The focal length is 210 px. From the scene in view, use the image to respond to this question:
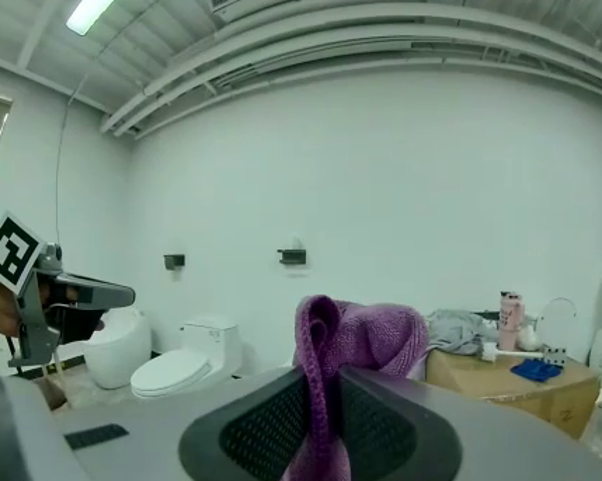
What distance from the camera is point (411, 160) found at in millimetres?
1213

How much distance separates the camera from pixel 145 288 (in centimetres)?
195.7

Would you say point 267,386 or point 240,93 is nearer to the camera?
point 267,386

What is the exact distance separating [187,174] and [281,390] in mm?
2139

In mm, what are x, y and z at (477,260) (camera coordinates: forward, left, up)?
(1020, -1051, -90)

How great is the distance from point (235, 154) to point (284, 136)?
42.6cm

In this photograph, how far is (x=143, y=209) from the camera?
2.025 metres

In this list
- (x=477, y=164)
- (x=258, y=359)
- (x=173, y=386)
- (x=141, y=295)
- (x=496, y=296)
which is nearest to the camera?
(x=173, y=386)

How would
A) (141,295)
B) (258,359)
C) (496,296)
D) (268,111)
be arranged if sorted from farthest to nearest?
(141,295) > (268,111) > (258,359) > (496,296)

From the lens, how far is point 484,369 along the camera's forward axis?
19.33 inches

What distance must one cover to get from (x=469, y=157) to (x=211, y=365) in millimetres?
2053

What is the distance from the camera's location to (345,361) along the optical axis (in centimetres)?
9.0

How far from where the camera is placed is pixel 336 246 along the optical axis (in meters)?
1.332

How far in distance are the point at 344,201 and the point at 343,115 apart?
636 millimetres

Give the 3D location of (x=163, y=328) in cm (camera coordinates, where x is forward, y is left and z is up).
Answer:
(183.8, 138.5, -82.9)

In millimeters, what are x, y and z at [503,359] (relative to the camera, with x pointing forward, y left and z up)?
(509, -751, -429)

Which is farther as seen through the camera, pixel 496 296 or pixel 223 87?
pixel 223 87

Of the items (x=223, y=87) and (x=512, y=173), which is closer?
(x=512, y=173)

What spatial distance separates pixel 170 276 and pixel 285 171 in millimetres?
1396

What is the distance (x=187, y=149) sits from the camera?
1.872m

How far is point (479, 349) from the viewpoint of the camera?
0.600 m

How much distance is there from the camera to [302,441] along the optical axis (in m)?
0.078

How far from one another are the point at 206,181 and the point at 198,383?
149.2 cm
